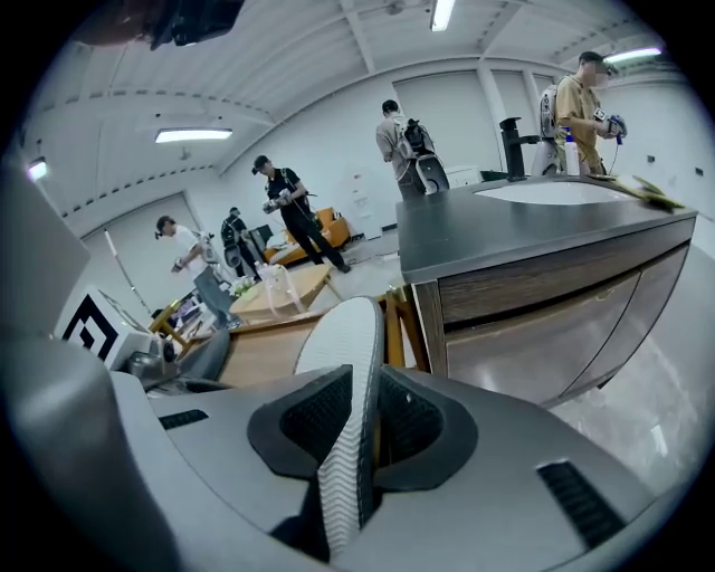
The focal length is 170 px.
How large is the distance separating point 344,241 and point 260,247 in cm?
175.0

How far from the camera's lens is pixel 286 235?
3.256 meters

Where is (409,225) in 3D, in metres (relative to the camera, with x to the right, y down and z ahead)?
(0.064, -0.091, 0.241)

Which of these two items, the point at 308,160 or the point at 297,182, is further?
the point at 308,160

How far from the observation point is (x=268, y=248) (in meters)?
3.168

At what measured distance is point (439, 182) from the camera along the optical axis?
1420 mm

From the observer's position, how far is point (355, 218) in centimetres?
301.1

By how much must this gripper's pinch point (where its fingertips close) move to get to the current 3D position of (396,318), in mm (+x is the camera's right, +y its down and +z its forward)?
(39, -17, 75)

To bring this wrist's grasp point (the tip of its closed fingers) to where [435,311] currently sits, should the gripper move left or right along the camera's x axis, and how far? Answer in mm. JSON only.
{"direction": "right", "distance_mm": 67}

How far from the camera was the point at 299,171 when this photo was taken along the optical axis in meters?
2.639

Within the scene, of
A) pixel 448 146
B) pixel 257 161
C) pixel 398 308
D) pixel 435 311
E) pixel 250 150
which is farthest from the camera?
pixel 250 150

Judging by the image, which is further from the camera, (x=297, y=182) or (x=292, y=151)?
(x=292, y=151)

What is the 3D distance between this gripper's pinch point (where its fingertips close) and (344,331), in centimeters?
7.1

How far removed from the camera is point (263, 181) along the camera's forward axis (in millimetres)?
2796

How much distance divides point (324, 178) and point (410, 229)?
10.401 ft

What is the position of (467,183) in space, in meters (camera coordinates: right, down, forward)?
(1.458, -1.473, 2.009)

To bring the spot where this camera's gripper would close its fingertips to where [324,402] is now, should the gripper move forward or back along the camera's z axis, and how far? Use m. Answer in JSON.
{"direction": "back", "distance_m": 0.033}

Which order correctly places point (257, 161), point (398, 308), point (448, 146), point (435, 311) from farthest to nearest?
point (448, 146) → point (257, 161) → point (398, 308) → point (435, 311)

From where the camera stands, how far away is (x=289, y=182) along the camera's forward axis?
1.588 meters

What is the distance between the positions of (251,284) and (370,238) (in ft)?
6.954

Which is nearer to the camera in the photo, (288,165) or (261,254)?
(288,165)

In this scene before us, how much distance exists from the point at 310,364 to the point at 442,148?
330.7 cm

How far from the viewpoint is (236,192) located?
295.5cm

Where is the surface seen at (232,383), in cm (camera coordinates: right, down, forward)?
(-22.4, 16.4, 21.6)

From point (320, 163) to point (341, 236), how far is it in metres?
1.369

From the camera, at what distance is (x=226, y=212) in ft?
9.665

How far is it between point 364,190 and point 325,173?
2.745 ft
